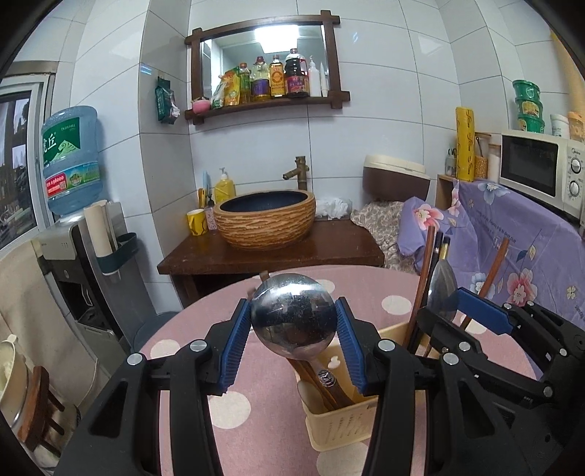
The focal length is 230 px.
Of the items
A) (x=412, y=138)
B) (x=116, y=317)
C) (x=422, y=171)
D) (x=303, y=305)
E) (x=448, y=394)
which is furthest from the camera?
(x=412, y=138)

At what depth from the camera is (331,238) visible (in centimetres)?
81.6

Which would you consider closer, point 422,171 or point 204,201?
point 422,171

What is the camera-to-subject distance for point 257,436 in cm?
22.0

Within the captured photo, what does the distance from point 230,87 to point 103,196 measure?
27.78 inches

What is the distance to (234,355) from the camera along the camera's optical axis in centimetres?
8.4

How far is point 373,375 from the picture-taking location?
0.216 ft

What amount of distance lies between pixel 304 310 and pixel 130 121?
880 millimetres

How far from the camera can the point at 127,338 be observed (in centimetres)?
65.7

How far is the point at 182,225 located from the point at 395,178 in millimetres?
920

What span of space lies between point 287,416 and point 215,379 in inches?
10.62

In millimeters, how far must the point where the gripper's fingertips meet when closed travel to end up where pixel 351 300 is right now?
386

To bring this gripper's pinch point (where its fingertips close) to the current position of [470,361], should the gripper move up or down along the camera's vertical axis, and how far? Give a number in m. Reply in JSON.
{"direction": "down", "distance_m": 0.020}

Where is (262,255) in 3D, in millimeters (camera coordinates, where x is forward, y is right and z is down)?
(725, -100, 32)

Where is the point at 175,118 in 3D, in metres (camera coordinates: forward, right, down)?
(0.714, -0.479, -0.517)

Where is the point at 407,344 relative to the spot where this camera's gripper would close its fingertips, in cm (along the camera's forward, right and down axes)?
(6.7, 12.0, 6.9)

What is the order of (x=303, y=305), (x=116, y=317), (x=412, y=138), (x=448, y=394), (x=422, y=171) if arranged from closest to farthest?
(x=448, y=394) < (x=303, y=305) < (x=116, y=317) < (x=422, y=171) < (x=412, y=138)

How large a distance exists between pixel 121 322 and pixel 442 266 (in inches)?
37.76

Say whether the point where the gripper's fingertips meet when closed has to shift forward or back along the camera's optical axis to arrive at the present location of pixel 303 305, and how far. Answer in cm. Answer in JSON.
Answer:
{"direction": "back", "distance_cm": 2.1}

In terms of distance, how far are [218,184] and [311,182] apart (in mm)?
442

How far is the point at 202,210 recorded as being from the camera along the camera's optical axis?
3.159 ft

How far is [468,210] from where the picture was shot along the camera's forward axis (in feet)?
2.47

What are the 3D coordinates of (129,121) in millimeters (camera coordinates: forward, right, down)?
(554, -588, -447)

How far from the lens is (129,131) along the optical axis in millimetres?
570

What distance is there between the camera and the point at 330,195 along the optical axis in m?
1.07

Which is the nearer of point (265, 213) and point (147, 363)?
point (147, 363)

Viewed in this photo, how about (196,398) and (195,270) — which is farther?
(195,270)
